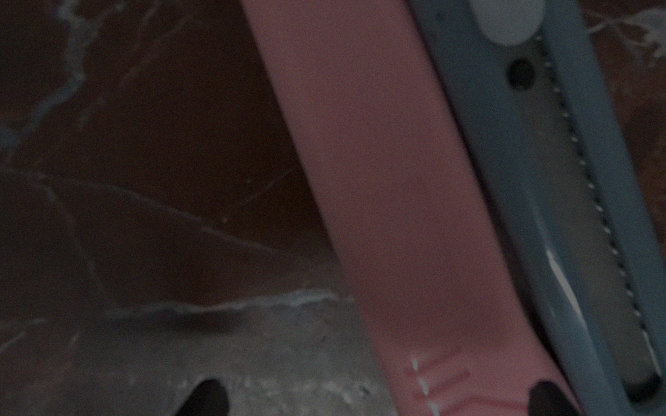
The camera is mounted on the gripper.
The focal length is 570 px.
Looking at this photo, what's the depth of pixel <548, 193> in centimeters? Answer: Close to 10.3 cm.
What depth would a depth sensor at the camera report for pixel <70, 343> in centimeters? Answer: Pixel <70, 343> sits about 11.4 cm away.
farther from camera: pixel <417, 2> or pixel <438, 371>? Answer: Pixel <438, 371> is farther.
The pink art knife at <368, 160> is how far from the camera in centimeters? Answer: It's 9.7 cm away.
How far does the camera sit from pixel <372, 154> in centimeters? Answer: It's about 9.7 cm away.
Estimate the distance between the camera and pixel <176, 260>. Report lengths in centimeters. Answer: Approximately 11.1 cm.
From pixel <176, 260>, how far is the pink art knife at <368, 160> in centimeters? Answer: Straight line: 4.0 cm.
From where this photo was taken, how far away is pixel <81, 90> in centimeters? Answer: It's 9.9 cm away.
